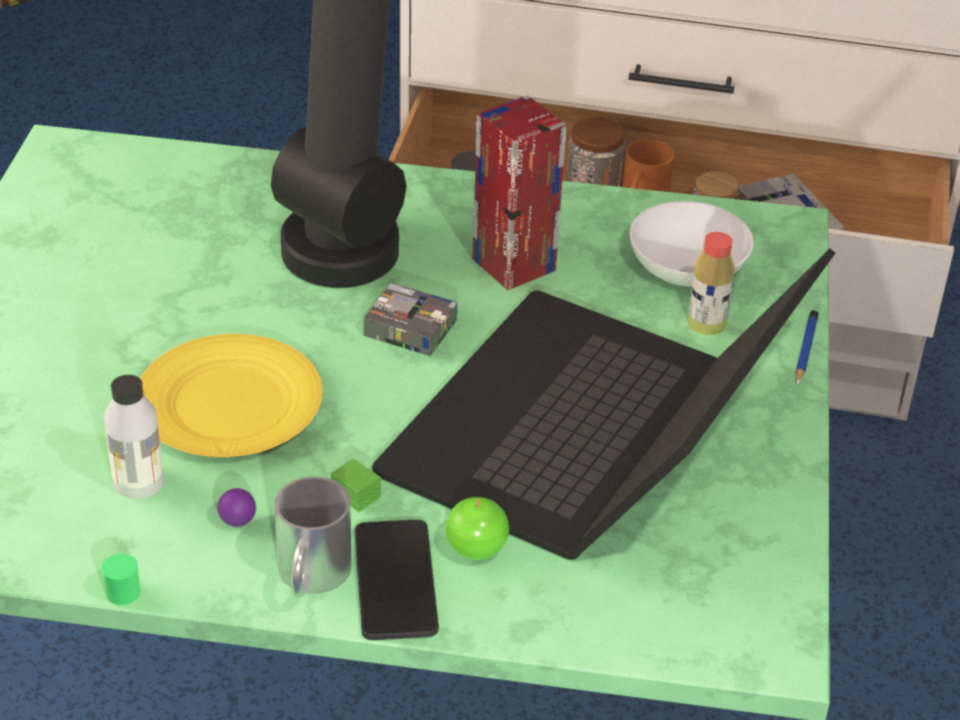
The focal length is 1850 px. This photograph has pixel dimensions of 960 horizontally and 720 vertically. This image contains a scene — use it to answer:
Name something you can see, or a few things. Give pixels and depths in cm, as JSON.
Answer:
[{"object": "plate", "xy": [231, 394], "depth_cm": 193.9}, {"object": "bottle", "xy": [133, 440], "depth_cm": 177.3}]

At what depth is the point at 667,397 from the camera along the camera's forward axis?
1944 millimetres

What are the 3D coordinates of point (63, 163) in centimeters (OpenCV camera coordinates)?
(-51.0, -24.0, 226.1)

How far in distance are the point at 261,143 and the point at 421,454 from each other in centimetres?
182.3

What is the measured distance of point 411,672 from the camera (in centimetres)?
258.1

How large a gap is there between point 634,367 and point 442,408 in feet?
0.710

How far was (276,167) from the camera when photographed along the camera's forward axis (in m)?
2.058

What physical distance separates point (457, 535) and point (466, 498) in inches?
3.25

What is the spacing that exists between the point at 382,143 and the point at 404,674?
1330mm

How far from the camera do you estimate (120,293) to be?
2070 mm

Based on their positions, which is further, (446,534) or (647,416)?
(647,416)

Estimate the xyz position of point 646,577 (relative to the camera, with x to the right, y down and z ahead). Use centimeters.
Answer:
(15.9, 20.7, 176.2)

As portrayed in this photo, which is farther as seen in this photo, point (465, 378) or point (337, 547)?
point (465, 378)

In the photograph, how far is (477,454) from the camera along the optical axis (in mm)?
1869

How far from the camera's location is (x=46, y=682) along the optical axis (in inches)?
100.32

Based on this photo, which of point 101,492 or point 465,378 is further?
point 465,378

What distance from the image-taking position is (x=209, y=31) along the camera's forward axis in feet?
12.772

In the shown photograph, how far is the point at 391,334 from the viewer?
2.005 meters
